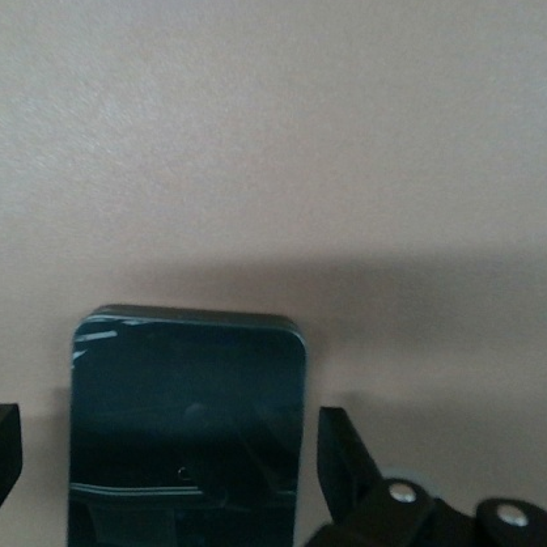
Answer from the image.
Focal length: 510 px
phone in view:
Yes.
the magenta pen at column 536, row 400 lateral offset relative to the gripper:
Not visible.
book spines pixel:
Book spines not found.
